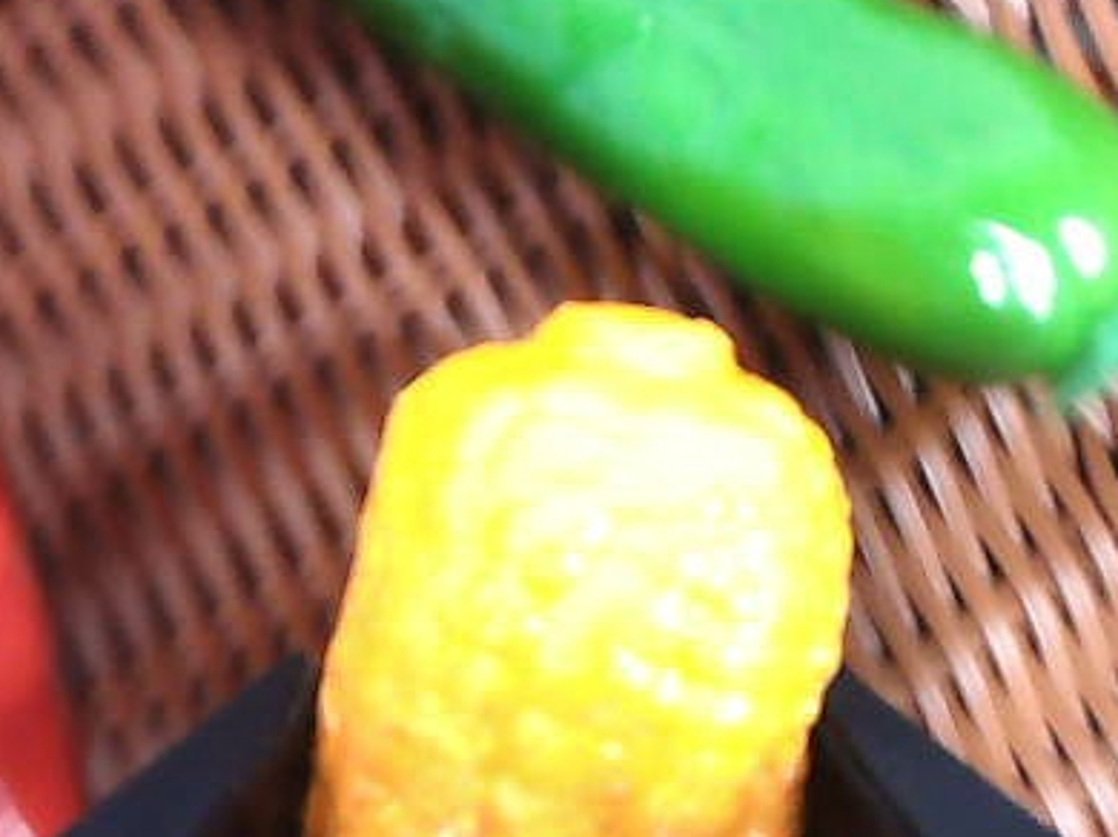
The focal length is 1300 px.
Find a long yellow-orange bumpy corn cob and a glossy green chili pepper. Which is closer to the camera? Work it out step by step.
Long yellow-orange bumpy corn cob: at (574, 686), depth ≈ 8.5 cm
Glossy green chili pepper: at (675, 38), depth ≈ 12.2 cm
Comparison: 8.5 < 12.2
Closer: long yellow-orange bumpy corn cob
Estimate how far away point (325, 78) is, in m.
0.148
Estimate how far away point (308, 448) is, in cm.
14.8
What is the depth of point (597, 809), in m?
0.085
